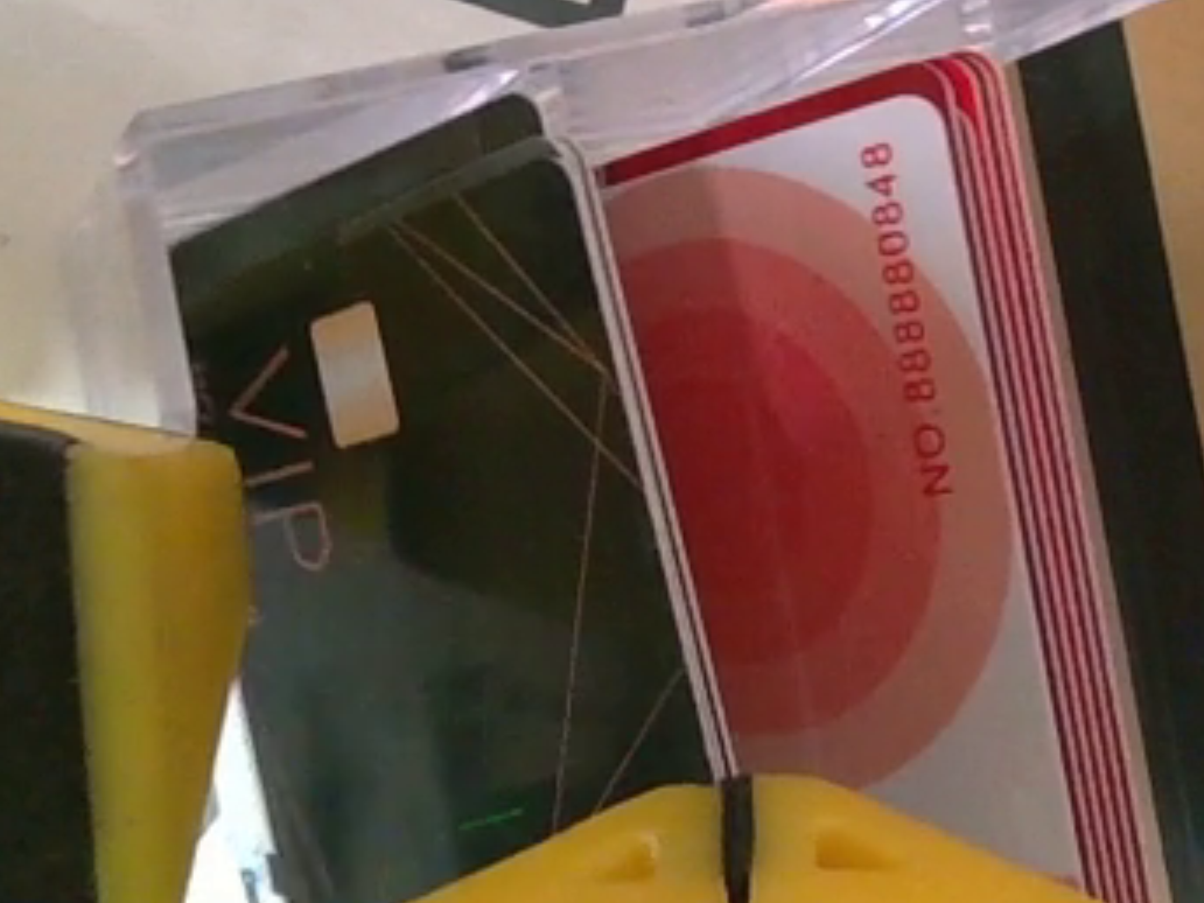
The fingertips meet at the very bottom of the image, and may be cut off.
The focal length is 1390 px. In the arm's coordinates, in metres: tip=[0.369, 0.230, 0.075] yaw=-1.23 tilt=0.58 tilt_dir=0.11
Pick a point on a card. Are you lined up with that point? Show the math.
Card: at (467, 652)
Spot straight below the gripper: (656, 715)
Offset right in the picture ≈ -0.019 m
Offset up in the picture ≈ 0.013 m
Picture right, in the arm's axes = (cos(yaw), sin(yaw)) = (cos(-1.23), sin(-1.23)) = (0.334, -0.942)
Picture up, in the arm's axes = (-sin(yaw), cos(yaw)) = (0.942, 0.334)
Move = offset right × picture right + offset up × picture up = -0.019 × (0.334, -0.942) + 0.013 × (0.942, 0.334) = (0.006, 0.022) m
New position = tip + move = (0.369, 0.230) + (0.006, 0.022) = (0.375, 0.252) m
Length of the move = √(0.006² + 0.022²) = 0.023 m
Lined up (within 0.02 m)? 0.023 ≥ 0.02, so no
